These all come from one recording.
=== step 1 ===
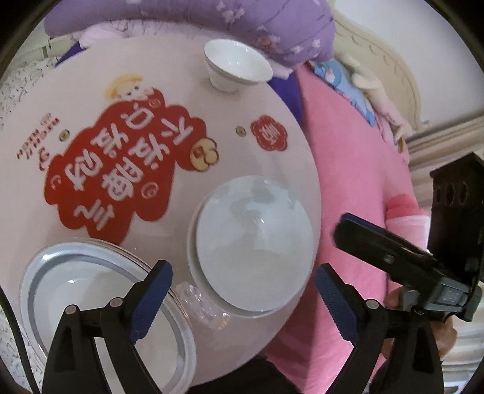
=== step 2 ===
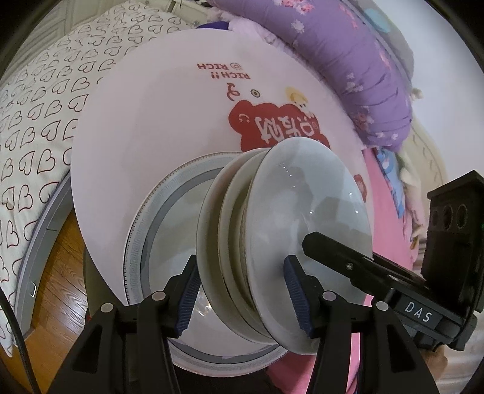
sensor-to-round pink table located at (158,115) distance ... 0.196 m
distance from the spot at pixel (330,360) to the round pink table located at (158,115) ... 0.256 m
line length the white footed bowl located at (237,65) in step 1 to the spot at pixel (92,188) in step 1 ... 0.336 m
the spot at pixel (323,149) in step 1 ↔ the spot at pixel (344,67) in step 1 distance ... 0.873 m
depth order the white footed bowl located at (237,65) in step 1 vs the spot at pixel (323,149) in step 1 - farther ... the spot at pixel (323,149) in step 1
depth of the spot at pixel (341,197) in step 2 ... 0.164 m
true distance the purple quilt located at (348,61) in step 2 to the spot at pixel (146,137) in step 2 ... 0.707 m
